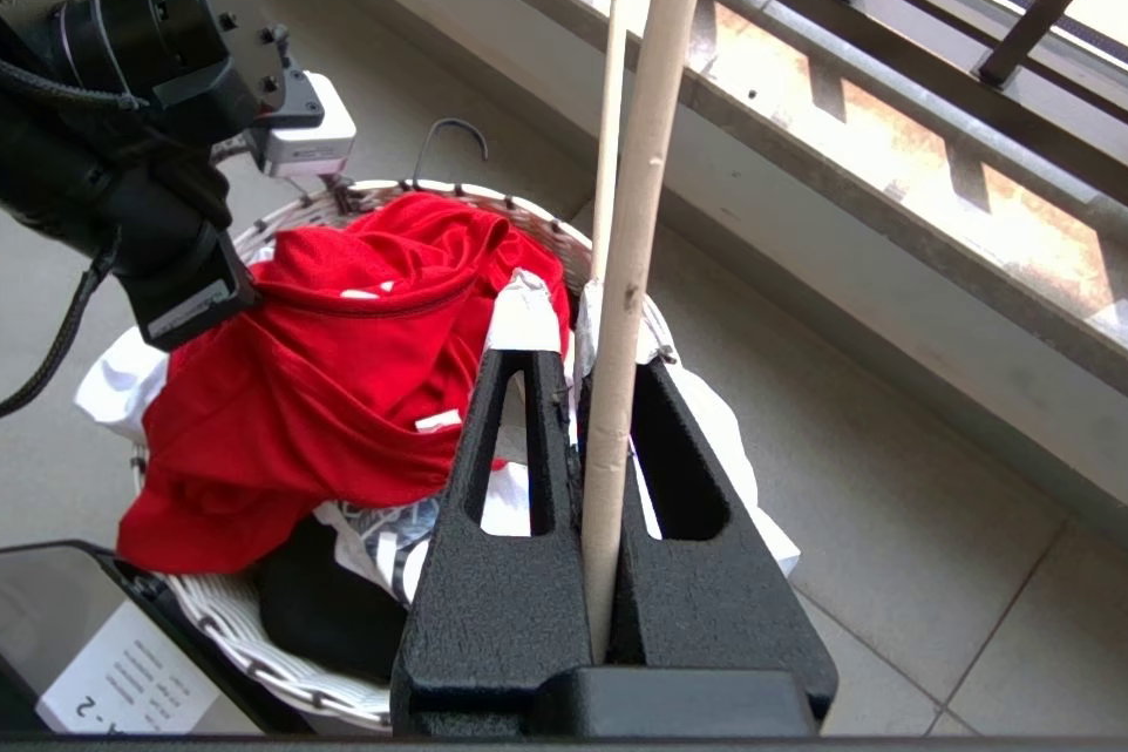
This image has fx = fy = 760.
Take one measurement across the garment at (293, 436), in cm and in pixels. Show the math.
Physical span ≈ 29.3 cm
Endpoints: (183, 572), (478, 210)
Apparent span = √((478 − 183)² + (572 − 210)²) = 467 px
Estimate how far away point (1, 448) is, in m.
0.861
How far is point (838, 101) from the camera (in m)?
0.613
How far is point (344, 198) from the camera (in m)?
0.559
